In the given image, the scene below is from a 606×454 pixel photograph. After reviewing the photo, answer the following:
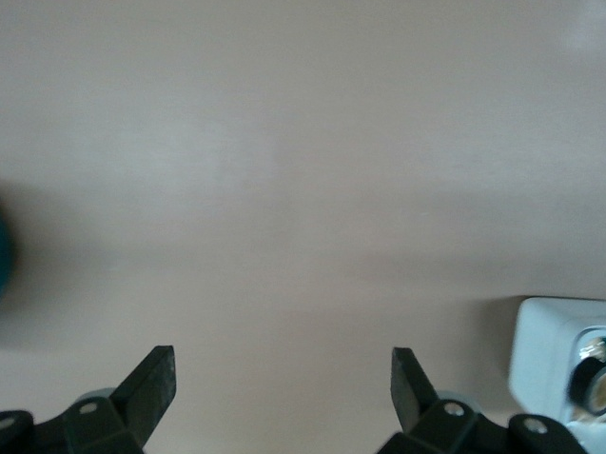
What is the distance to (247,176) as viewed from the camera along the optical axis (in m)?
0.48

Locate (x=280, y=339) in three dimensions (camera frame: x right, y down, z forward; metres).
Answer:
(-0.032, 0.156, 0.510)

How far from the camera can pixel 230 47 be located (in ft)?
1.52

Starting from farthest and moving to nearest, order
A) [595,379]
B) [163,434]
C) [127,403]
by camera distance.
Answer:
[163,434]
[595,379]
[127,403]

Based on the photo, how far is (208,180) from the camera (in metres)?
0.49

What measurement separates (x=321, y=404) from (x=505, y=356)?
0.27m

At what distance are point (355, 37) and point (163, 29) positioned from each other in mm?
241

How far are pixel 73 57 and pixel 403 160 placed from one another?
1.453 feet

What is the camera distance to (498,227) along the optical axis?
47.6 cm

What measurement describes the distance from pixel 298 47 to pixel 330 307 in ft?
1.11

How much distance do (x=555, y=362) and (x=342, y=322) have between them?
0.25 metres

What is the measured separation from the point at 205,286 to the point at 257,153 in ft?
0.63

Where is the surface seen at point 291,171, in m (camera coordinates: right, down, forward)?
(-0.015, -0.071, 0.480)

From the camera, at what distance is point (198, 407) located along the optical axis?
530 mm

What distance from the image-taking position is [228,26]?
460 mm

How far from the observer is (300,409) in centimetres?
52.2

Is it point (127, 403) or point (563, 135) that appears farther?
point (563, 135)

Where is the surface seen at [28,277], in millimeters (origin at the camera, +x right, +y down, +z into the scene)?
(-386, 71, 516)

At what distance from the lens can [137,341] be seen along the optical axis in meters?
0.52

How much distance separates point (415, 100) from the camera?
0.46m

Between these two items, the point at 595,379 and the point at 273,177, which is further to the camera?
the point at 273,177

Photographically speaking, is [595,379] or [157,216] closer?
[595,379]

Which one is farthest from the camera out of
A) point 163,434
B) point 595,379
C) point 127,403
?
point 163,434
